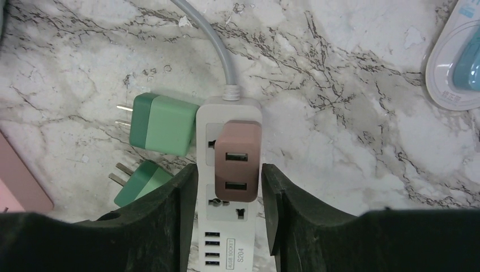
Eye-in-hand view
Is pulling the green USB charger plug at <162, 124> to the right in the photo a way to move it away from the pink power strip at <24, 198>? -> yes
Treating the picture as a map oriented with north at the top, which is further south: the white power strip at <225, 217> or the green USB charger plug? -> the white power strip
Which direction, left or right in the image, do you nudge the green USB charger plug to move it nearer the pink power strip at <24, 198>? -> left
